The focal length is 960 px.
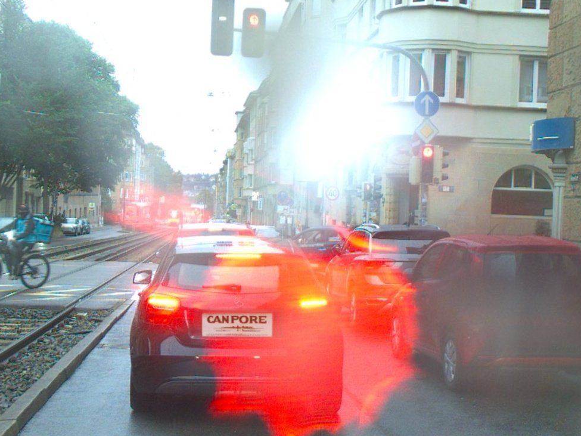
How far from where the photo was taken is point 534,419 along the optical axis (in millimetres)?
8194

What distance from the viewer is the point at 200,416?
751 centimetres

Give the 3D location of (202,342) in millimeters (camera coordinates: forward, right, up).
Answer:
(7454, -686, -919)

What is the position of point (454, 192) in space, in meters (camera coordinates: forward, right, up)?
(34.86, 5.87, 0.88)

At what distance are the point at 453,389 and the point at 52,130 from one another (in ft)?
158

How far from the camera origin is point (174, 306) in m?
7.59

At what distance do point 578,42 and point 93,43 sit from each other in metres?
64.7

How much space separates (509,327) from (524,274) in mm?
797

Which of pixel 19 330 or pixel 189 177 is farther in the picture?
pixel 19 330

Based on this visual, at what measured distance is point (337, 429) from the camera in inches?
297

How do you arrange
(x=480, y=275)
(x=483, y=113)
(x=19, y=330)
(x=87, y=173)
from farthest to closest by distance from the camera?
(x=87, y=173) → (x=483, y=113) → (x=19, y=330) → (x=480, y=275)

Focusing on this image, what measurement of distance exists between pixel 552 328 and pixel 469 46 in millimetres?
26701

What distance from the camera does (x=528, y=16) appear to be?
35.1m

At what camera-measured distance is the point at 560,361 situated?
9154 mm

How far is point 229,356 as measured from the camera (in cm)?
751

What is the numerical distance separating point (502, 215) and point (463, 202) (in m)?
1.47

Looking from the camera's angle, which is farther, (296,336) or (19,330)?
(19,330)

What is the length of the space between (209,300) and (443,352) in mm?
3274

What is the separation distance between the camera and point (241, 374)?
7.50m

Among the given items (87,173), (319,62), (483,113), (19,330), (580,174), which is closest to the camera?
(19,330)

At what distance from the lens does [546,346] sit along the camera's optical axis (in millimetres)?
9156

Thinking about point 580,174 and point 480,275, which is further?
point 580,174

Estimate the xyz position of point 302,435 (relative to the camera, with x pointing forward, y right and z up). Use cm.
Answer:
(743, 9, -160)
